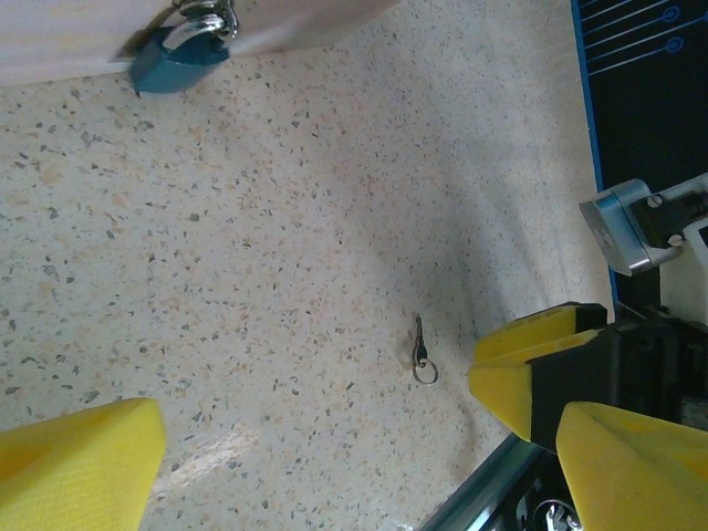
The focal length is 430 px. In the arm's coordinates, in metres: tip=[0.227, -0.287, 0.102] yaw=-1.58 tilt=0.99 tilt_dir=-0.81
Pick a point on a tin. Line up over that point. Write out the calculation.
Tin: at (66, 33)
Going straight down, the gripper lands at: (175, 385)
Error right in the picture ≈ -0.051 m
Error up in the picture ≈ 0.093 m
Picture right, in the arm's axes = (cos(yaw), sin(yaw)) = (cos(-1.58), sin(-1.58)) = (-0.009, -1.000)
Picture up, in the arm's axes = (-sin(yaw), cos(yaw)) = (1.000, -0.009)
Move = error right · picture right + error up · picture up = -0.051 · (-0.009, -1.000) + 0.093 · (1.000, -0.009) = (0.093, 0.050) m
Target = tip + move = (0.227, -0.287) + (0.093, 0.050) = (0.320, -0.237) m
Distance to move = √(0.093² + 0.050²) = 0.106 m
Lined up before moving (within 0.02 m)? 0.106 ≥ 0.02, so no
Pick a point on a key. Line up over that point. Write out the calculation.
Key: at (423, 354)
Going straight down, the gripper lands at: (175, 385)
Error right in the picture ≈ 0.150 m
Error up in the picture ≈ 0.005 m
Picture right, in the arm's axes = (cos(yaw), sin(yaw)) = (cos(-1.58), sin(-1.58)) = (-0.009, -1.000)
Picture up, in the arm's axes = (-sin(yaw), cos(yaw)) = (1.000, -0.009)
Move = error right · picture right + error up · picture up = 0.150 · (-0.009, -1.000) + 0.005 · (1.000, -0.009) = (0.004, -0.150) m
Target = tip + move = (0.227, -0.287) + (0.004, -0.150) = (0.231, -0.437) m
Distance to move = √(0.004² + (-0.150)²) = 0.150 m
Lined up before moving (within 0.02 m)? 0.150 ≥ 0.02, so no
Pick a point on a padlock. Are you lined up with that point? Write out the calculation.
Padlock: at (172, 56)
Going straight down, the gripper lands at: (175, 385)
Error right in the picture ≈ -0.026 m
Error up in the picture ≈ 0.097 m
Picture right, in the arm's axes = (cos(yaw), sin(yaw)) = (cos(-1.58), sin(-1.58)) = (-0.009, -1.000)
Picture up, in the arm's axes = (-sin(yaw), cos(yaw)) = (1.000, -0.009)
Move = error right · picture right + error up · picture up = -0.026 · (-0.009, -1.000) + 0.097 · (1.000, -0.009) = (0.097, 0.025) m
Target = tip + move = (0.227, -0.287) + (0.097, 0.025) = (0.324, -0.262) m
Distance to move = √(0.097² + 0.025²) = 0.100 m
Lined up (within 0.02 m)? 0.100 ≥ 0.02, so no
